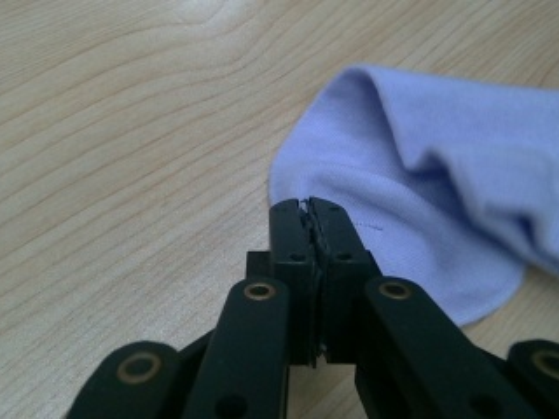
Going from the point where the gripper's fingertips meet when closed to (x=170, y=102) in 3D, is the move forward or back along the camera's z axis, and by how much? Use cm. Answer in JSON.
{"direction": "forward", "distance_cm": 1.9}

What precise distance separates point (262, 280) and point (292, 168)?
42 mm

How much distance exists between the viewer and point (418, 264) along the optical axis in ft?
0.31

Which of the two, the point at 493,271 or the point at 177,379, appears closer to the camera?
the point at 177,379

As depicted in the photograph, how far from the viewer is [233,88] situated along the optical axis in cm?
13.8

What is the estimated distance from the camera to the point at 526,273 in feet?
0.37

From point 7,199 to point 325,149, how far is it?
0.322ft

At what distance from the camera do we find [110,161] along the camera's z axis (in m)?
0.12

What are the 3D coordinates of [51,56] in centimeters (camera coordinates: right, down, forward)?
(-8.5, -5.7, 13.7)

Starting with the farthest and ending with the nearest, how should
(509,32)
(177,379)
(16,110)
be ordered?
(509,32)
(16,110)
(177,379)

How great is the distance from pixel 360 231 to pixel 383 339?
0.128ft

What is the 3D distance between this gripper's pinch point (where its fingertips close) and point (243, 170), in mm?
28

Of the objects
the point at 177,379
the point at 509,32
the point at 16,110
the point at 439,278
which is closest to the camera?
the point at 177,379

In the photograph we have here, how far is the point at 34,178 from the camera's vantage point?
11.7 cm

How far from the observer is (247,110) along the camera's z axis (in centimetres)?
13.4

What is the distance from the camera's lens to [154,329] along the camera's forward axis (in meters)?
0.10

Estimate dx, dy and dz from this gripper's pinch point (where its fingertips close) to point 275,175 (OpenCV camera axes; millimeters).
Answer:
(-6, -18, 3)

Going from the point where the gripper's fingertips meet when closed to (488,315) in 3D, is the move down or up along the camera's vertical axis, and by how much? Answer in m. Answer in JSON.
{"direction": "down", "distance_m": 0.019}

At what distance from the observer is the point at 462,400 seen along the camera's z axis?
0.05 metres

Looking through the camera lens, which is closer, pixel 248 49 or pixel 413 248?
pixel 413 248

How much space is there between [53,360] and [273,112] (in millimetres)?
101

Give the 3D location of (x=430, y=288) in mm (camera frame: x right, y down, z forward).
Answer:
(37, 19, 93)

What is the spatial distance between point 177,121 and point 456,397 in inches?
4.47

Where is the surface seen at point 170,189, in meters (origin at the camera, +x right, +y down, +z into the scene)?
(-0.035, -0.006, 0.119)

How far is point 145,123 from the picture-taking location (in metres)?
0.13

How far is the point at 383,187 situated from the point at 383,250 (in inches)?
0.64
